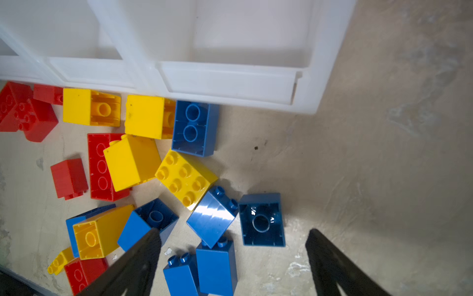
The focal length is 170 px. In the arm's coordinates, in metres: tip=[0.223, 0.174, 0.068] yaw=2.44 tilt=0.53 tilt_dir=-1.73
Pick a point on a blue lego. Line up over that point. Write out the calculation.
Blue lego: at (194, 136)
Going straight down, the gripper lands at: (249, 213)
Offset right in the picture ~ -0.050 m
Offset up in the picture ~ 0.059 m
Picture right, in the arm's axes = (cos(yaw), sin(yaw)) = (cos(2.44), sin(2.44)) = (-0.764, 0.645)
Picture up, in the arm's axes = (-sin(yaw), cos(yaw)) = (-0.645, -0.764)
Move = offset right * picture right + offset up * picture up = -0.050 * (-0.764, 0.645) + 0.059 * (-0.645, -0.764) = (0.000, -0.077) m
Target = tip + move = (0.223, 0.174) + (0.000, -0.077) = (0.223, 0.097) m
Length of the move = sqrt(0.000**2 + (-0.077)**2) = 0.077 m
Lined up to begin with (within 0.02 m)? 0.077 >= 0.02, so no
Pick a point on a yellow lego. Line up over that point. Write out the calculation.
Yellow lego: at (89, 107)
Going straight down, the gripper lands at: (249, 213)
Offset right in the picture ~ -0.153 m
Offset up in the picture ~ 0.084 m
Picture right, in the arm's axes = (cos(yaw), sin(yaw)) = (cos(2.44), sin(2.44)) = (-0.764, 0.645)
Picture up, in the arm's axes = (-sin(yaw), cos(yaw)) = (-0.645, -0.764)
Move = offset right * picture right + offset up * picture up = -0.153 * (-0.764, 0.645) + 0.084 * (-0.645, -0.764) = (0.063, -0.163) m
Target = tip + move = (0.223, 0.174) + (0.063, -0.163) = (0.286, 0.011) m
Length of the move = sqrt(0.063**2 + (-0.163)**2) = 0.175 m
Lined up to begin with (within 0.02 m)? 0.175 >= 0.02, so no
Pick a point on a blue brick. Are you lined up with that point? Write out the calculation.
Blue brick: at (153, 215)
Going straight down, the gripper lands at: (249, 213)
Offset right in the picture ~ -0.098 m
Offset up in the picture ~ -0.015 m
Picture right, in the arm's axes = (cos(yaw), sin(yaw)) = (cos(2.44), sin(2.44)) = (-0.764, 0.645)
Picture up, in the arm's axes = (-sin(yaw), cos(yaw)) = (-0.645, -0.764)
Move = offset right * picture right + offset up * picture up = -0.098 * (-0.764, 0.645) + (-0.015) * (-0.645, -0.764) = (0.085, -0.052) m
Target = tip + move = (0.223, 0.174) + (0.085, -0.052) = (0.308, 0.122) m
Length of the move = sqrt(0.085**2 + (-0.052)**2) = 0.100 m
Lined up (within 0.02 m)? 0.100 >= 0.02, so no
